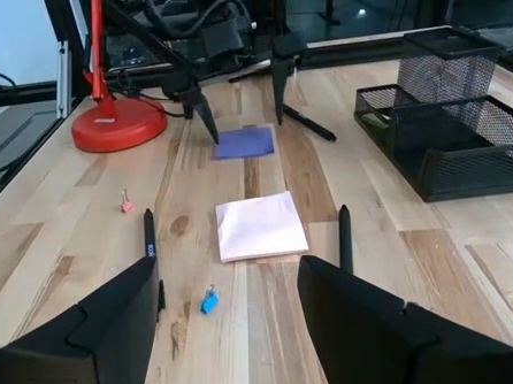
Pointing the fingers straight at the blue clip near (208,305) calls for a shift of 0.2 inches left and 4.6 inches down.
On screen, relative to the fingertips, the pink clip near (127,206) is higher.
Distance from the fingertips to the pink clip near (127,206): 12.6 inches.
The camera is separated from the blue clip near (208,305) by 11.3 inches.
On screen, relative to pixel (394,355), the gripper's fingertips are higher.
